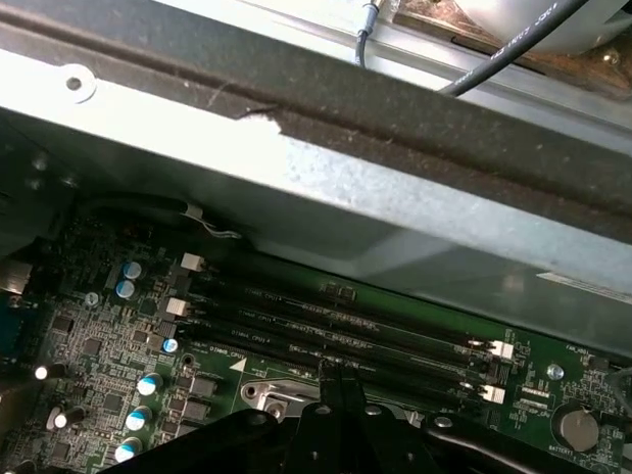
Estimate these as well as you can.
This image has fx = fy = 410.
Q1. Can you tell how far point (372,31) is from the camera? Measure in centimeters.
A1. 25.4 cm.

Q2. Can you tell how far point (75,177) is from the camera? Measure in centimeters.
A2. 14.5 cm.

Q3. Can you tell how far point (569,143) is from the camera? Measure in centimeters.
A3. 5.4 cm.

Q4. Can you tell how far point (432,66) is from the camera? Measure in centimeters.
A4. 25.5 cm.

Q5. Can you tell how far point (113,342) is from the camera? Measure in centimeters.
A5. 18.6 cm.

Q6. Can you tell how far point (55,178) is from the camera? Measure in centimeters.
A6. 14.0 cm.

